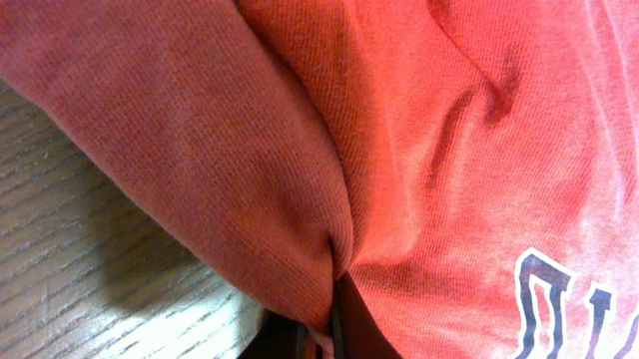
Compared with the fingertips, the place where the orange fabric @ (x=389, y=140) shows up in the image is higher.
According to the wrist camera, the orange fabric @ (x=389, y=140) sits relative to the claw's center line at 0.04 meters up.
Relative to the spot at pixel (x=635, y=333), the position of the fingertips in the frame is higher.
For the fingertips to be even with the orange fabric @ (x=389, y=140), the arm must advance 0.03 meters.
